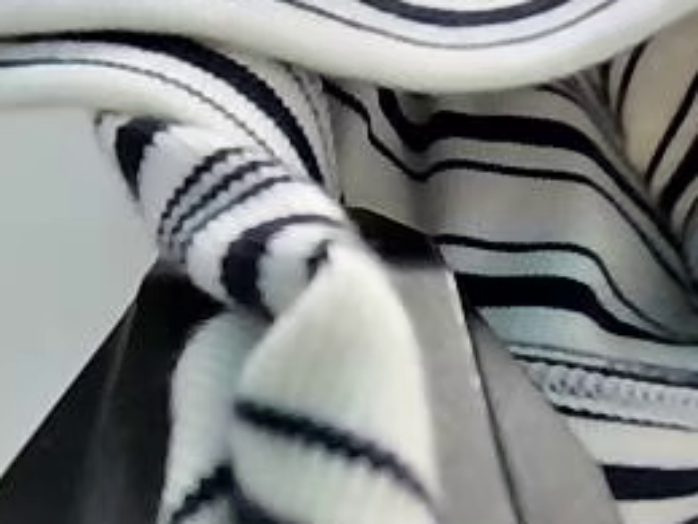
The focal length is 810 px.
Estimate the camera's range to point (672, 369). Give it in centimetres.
9.5 cm
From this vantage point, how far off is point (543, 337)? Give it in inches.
3.6 in
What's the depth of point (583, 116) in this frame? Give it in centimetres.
9.3 cm
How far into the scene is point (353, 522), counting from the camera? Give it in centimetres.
5.9 cm
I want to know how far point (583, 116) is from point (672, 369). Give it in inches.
1.2 in
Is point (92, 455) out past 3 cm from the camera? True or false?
true
